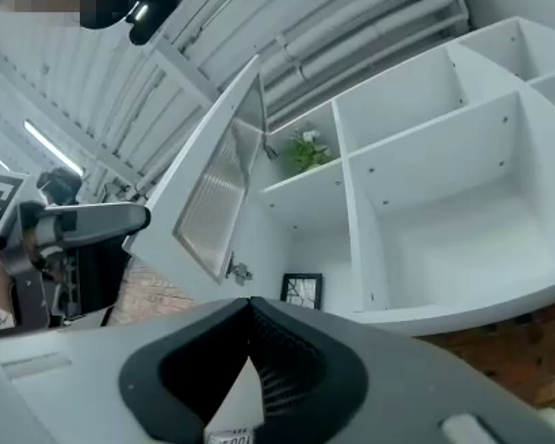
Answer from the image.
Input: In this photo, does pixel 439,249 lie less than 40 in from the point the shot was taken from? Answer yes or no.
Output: yes
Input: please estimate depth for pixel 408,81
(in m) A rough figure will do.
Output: 0.50 m
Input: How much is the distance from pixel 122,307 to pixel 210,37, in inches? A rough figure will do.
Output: 97 in
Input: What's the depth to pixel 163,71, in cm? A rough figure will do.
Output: 134 cm
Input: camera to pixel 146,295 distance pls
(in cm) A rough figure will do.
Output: 136 cm
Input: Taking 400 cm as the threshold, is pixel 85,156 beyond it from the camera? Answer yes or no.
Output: no
